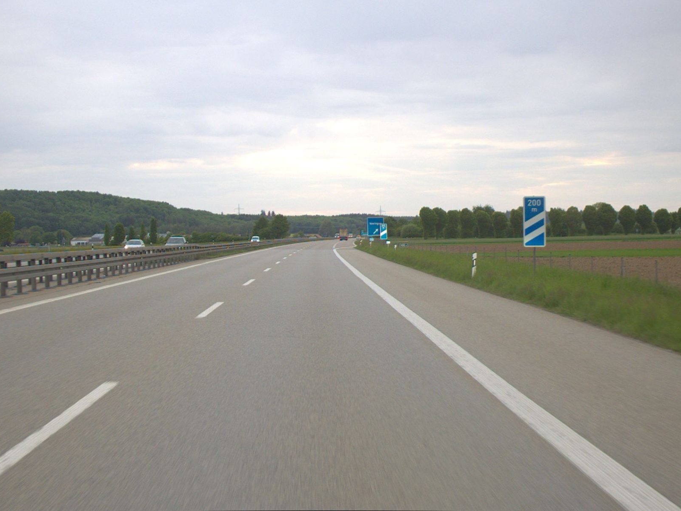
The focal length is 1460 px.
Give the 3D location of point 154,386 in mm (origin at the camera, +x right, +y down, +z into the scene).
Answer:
(-1903, 1322, 14877)

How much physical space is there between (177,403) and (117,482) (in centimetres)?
435

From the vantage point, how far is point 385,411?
12.8m

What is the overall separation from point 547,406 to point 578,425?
1.25 metres

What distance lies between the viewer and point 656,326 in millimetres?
22155

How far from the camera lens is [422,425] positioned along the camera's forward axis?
11966mm

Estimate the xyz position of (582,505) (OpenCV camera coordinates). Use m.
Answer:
(1.39, 1.43, 8.41)

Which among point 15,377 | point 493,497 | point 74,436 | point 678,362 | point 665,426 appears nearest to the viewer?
point 493,497

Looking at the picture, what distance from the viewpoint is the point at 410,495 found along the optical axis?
341 inches

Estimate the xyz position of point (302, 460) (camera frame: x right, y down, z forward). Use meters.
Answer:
(-0.26, 1.40, 10.06)

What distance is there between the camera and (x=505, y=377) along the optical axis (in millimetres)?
16015

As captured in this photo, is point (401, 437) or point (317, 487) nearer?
point (317, 487)

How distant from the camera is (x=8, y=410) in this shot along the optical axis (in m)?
12.7

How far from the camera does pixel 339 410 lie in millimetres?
12910

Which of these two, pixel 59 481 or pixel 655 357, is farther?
pixel 655 357

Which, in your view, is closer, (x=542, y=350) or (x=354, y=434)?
(x=354, y=434)

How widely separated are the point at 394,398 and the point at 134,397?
2471mm

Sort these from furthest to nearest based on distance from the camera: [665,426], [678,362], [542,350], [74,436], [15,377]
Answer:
[542,350]
[678,362]
[15,377]
[665,426]
[74,436]

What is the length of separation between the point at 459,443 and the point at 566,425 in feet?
4.78

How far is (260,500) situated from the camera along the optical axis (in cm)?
848

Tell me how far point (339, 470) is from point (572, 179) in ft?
114

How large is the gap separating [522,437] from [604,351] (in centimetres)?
862

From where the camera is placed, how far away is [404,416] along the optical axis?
41.2 ft
